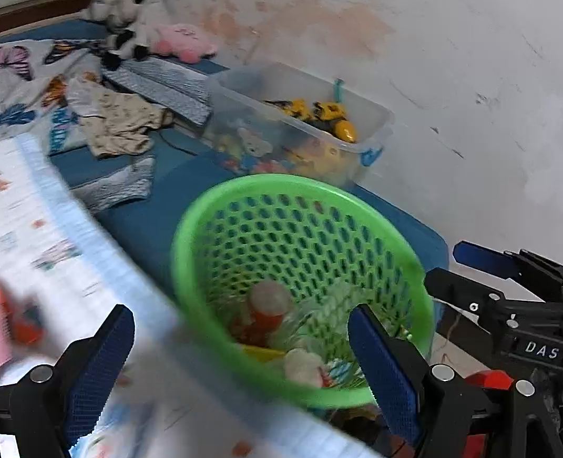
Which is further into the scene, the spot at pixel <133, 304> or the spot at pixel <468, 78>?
The spot at pixel <468, 78>, by depth.
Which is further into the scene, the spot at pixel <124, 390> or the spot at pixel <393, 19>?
The spot at pixel <393, 19>, by depth.
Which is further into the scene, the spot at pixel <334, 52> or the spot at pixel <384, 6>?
The spot at pixel <334, 52>, by depth.
